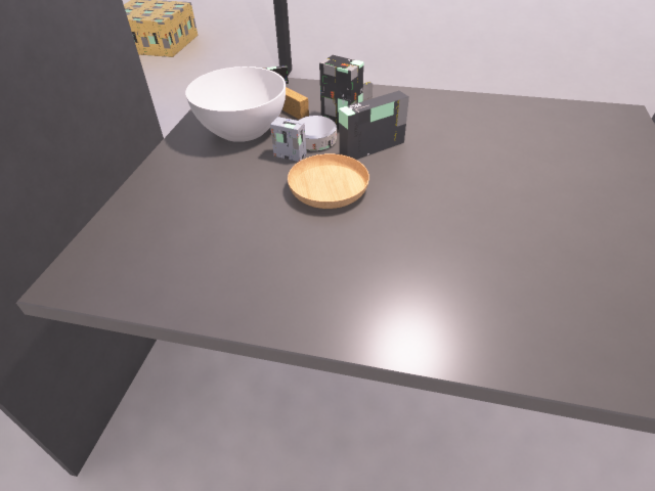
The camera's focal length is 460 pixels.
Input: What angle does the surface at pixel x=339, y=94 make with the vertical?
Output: 0°
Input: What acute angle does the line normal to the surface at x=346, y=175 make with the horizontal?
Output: 90°
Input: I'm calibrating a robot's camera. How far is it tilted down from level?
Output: 44°
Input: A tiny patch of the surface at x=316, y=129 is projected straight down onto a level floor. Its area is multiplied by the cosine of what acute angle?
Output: 0°
